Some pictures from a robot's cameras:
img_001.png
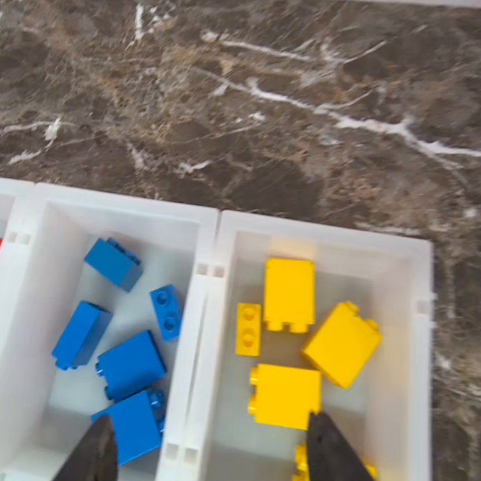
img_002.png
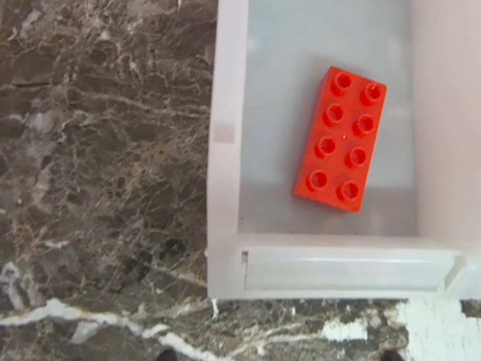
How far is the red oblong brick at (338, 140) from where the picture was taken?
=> About 19.2 cm
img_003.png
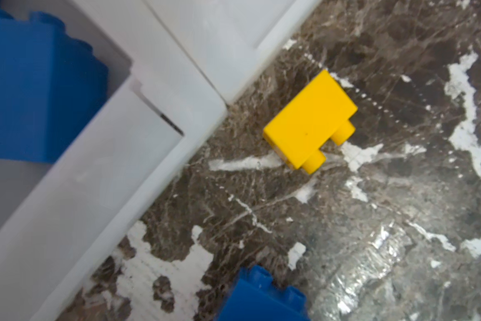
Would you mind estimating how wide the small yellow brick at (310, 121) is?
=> About 2.0 cm
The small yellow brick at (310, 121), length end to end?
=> About 3.3 cm
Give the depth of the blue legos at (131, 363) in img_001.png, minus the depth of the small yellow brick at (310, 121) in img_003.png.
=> 17.8 cm
